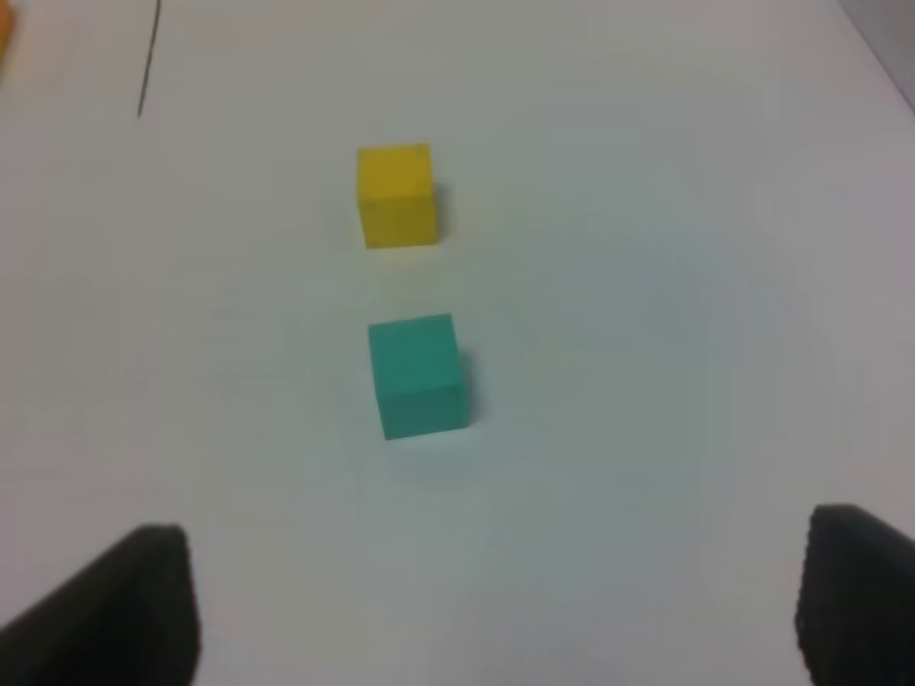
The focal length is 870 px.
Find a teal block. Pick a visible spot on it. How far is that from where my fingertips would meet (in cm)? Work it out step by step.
Where the fingertips would meet: pixel (478, 560), depth ≈ 12.0 cm
Teal block: pixel (421, 382), depth ≈ 38.2 cm
Ahead = object depth - fingertip depth = 38.2 - 12.0 = 26.2 cm
Right of the fingertips ≈ -2.0 cm
Down from the fingertips ≈ -1.3 cm
Total distance = sqrt(ahead^2 + right^2 + down^2) = sqrt(26.2^2 + (-2.0)^2 + (-1.3)^2) = 26.3 cm
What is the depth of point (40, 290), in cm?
47.0
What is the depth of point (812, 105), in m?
0.553
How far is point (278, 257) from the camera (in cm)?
48.2
